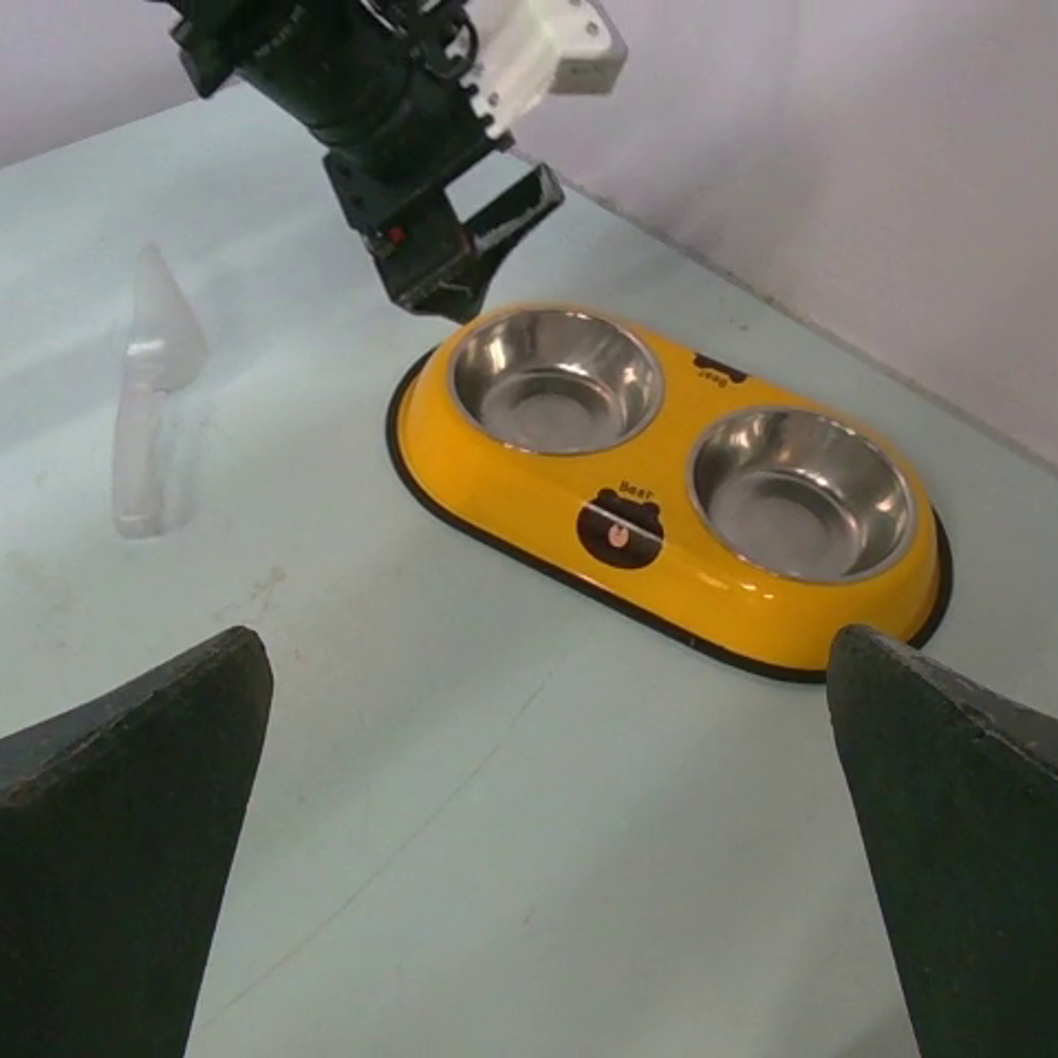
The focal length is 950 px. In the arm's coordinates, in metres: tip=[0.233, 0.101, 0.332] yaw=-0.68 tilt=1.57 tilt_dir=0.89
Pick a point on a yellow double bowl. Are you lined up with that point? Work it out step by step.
Yellow double bowl: at (686, 490)
Spot straight below the gripper: below the image
Gap right in the image ~ 0.101 m
Gap up in the image ~ 0.291 m
Image right, in the arm's axes = (cos(yaw), sin(yaw)) = (cos(-0.68), sin(-0.68)) = (0.778, -0.629)
Image up, in the arm's axes = (-sin(yaw), cos(yaw)) = (0.629, 0.778)
Move = gap right * image right + gap up * image up = 0.101 * (0.778, -0.629) + 0.291 * (0.629, 0.778) = (0.262, 0.163) m
Target = tip + move = (0.233, 0.101) + (0.262, 0.163) = (0.495, 0.264) m
Length of the move = sqrt(0.262**2 + 0.163**2) = 0.309 m
Lined up (within 0.02 m)? 0.309 >= 0.02, so no
